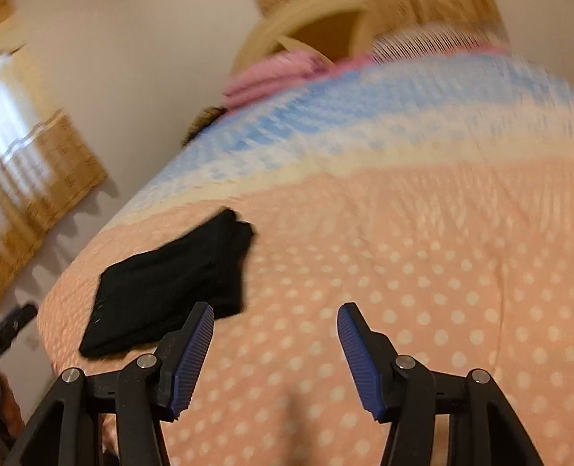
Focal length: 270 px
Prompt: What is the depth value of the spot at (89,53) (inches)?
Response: 53.4 inches

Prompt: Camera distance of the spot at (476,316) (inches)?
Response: 5.6 inches

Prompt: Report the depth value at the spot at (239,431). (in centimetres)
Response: 15.7 centimetres

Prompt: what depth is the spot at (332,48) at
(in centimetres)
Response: 145.4 centimetres

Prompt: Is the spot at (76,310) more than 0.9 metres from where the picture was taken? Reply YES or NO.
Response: NO

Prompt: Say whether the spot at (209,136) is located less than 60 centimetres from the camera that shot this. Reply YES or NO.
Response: NO

